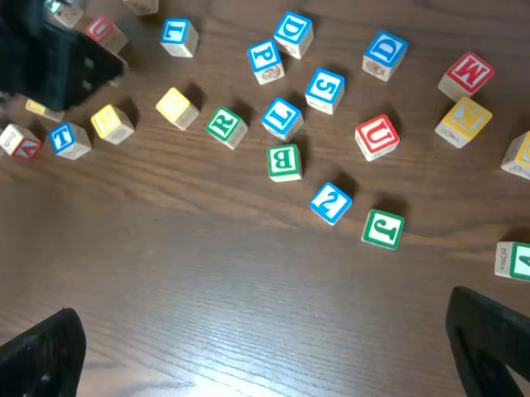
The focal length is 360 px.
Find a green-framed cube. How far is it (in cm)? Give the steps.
Position in the image: (382, 233)
Opposite edges: (365, 223), (401, 234)
Size in the image = √((401 - 365)² + (234 - 223)²) = 38 px
Actual size ≈ 3.2 cm
Distance from the camera = focal length · actual size / size in the image = 360 · 3.2 / 38 = 30.3 cm
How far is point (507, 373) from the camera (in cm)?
8.1
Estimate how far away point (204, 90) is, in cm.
41.3
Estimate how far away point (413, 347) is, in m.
0.329
